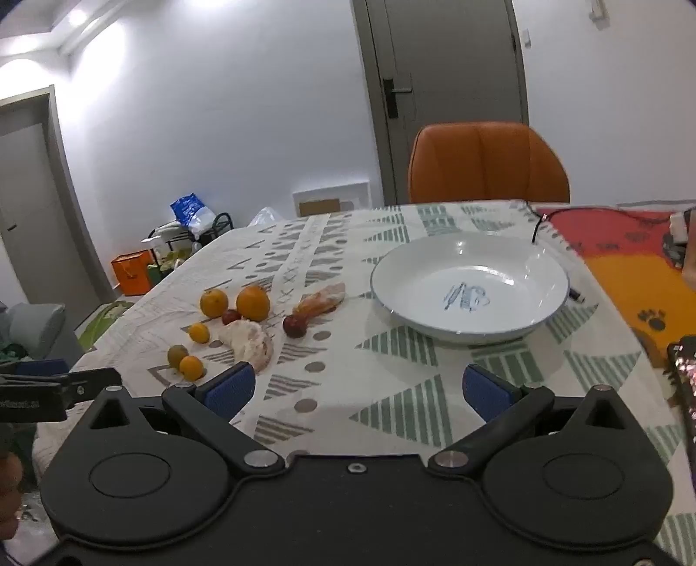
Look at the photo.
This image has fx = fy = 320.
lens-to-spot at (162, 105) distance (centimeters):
163.4
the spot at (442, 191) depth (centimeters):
81.4
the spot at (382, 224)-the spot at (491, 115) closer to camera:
spot at (382, 224)
